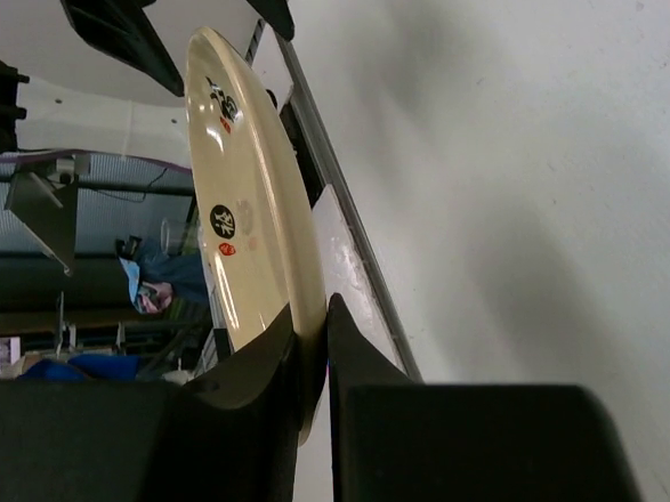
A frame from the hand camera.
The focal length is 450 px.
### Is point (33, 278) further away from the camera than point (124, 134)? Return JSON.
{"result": true}

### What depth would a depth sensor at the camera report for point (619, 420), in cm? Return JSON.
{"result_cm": 26.1}

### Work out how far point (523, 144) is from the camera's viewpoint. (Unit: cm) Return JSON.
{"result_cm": 32.4}

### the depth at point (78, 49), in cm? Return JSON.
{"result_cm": 74.1}

